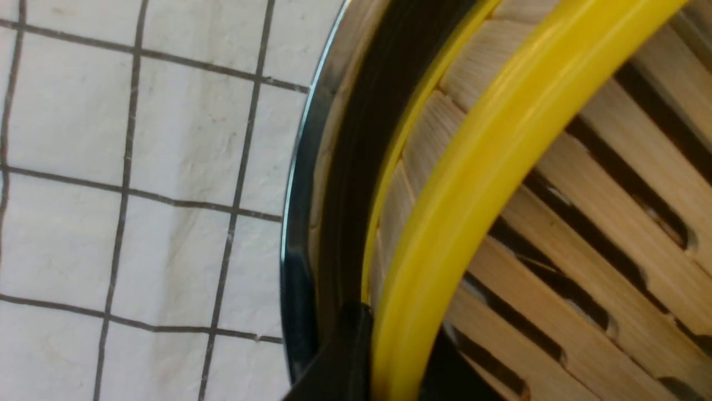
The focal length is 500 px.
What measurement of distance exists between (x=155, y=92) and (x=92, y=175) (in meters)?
0.037

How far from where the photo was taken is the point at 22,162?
0.572ft

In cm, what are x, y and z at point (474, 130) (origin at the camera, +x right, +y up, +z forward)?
(1.5, 1.1, 6.8)

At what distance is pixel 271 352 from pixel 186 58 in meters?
0.114

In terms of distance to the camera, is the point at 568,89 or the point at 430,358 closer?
the point at 568,89

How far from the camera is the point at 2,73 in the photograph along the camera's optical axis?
167 millimetres

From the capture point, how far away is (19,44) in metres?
0.166

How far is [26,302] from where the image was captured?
0.185 m

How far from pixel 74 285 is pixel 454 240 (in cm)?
16.8

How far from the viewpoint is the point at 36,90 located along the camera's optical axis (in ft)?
0.557

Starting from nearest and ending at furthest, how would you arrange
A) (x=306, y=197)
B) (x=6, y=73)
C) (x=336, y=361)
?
(x=336, y=361), (x=306, y=197), (x=6, y=73)

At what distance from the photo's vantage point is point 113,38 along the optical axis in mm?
169

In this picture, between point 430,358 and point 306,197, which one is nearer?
point 430,358

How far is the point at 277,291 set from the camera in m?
0.195

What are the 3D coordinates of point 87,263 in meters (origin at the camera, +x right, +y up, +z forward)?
(-0.102, -0.020, 0.184)

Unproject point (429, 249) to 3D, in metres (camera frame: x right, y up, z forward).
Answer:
(0.009, -0.006, 0.073)

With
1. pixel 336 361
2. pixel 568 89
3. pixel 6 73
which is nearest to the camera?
pixel 568 89

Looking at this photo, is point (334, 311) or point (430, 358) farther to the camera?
point (334, 311)

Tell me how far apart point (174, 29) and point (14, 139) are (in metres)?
0.066

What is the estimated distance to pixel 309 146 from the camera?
0.117 metres

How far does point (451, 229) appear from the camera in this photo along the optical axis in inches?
2.76

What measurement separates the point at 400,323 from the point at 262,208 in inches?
4.64

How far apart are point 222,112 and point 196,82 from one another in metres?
0.013
